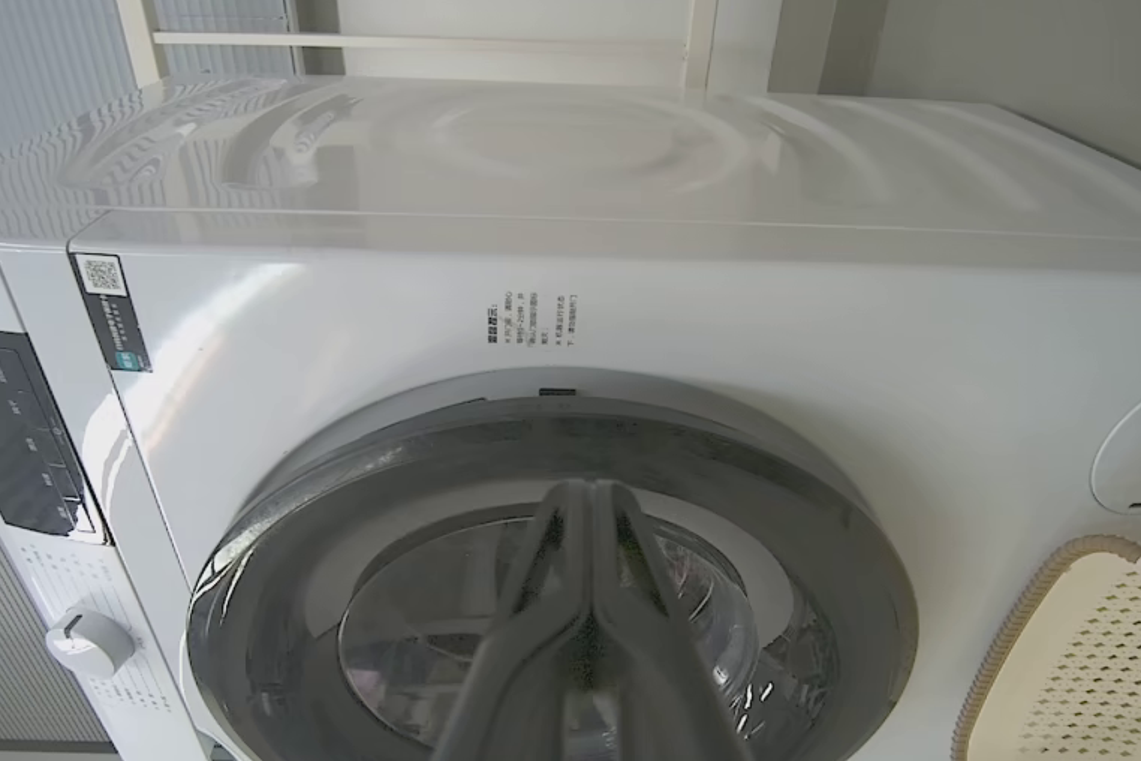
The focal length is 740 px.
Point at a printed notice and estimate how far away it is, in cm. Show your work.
Location: (532, 321)
Edge pixels: (485, 319), (578, 319)
Size in the image = 578 - 485 = 93 px
Real size ≈ 4.7 cm
Depth = focal length · real size / size in the image = 740 · 4.7 / 93 = 37.4 cm
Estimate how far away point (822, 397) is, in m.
0.406
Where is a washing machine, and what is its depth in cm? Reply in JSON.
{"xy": [300, 310], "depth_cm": 36.7}
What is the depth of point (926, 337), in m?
0.388
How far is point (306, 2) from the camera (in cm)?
101.0
